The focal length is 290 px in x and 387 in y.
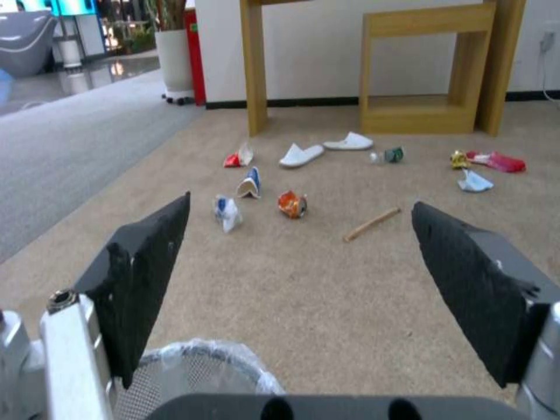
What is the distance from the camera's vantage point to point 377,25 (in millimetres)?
1417

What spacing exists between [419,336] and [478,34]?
1.380 m

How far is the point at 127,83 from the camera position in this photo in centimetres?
375.5

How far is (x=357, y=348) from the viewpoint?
0.587 meters

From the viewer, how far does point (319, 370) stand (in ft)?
1.827

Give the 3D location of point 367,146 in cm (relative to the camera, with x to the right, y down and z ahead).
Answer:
(42.2, -24.8, 139.9)

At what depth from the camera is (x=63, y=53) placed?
19.023ft

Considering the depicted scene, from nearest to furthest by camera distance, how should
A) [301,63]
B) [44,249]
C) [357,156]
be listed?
[44,249], [357,156], [301,63]

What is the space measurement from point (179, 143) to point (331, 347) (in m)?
1.414

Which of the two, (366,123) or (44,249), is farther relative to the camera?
(366,123)

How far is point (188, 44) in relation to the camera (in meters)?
2.286

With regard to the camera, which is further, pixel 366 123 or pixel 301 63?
pixel 301 63

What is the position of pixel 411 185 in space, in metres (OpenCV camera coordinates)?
(0.505, -0.082, 1.098)

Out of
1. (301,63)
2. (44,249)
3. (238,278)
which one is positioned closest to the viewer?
(238,278)

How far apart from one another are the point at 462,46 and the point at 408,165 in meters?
0.805

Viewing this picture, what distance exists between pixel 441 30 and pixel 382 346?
52.85 inches

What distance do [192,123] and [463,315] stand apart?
210.0 centimetres

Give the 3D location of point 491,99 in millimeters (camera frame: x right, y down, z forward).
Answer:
(1074, -440, 1436)

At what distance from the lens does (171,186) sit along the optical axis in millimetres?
1232

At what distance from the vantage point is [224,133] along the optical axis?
1766 millimetres

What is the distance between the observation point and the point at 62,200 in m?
1.208

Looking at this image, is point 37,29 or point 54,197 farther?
point 37,29

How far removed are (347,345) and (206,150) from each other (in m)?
1.203
